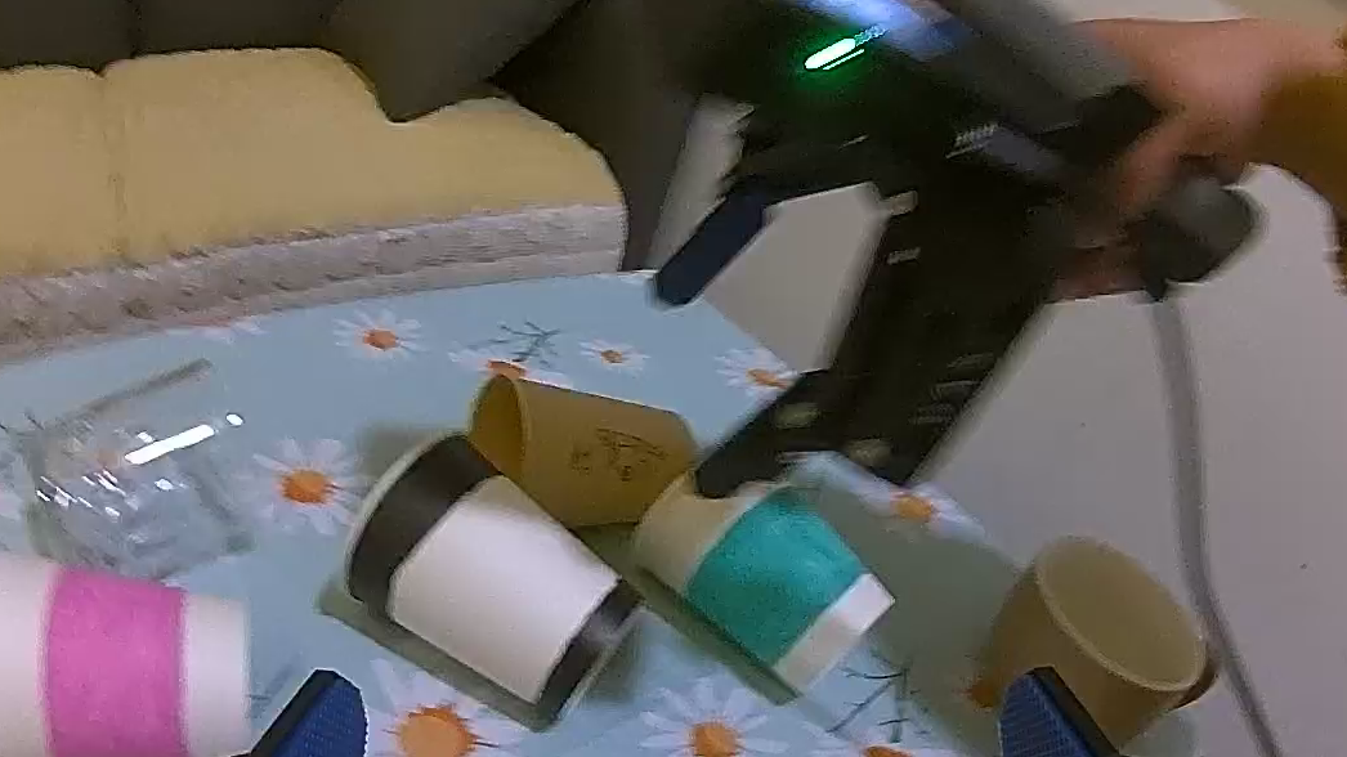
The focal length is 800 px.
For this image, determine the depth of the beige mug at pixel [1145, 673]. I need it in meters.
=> About 0.317 meters from the camera.
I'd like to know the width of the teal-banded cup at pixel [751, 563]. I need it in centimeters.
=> Around 6.1 centimeters, I'd say.
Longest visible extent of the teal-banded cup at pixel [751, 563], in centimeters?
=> close to 9.6 centimeters
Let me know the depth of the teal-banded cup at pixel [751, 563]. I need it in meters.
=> Maybe 0.304 meters.
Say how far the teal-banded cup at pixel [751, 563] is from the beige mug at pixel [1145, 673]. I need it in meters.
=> Best guess: 0.198 meters.
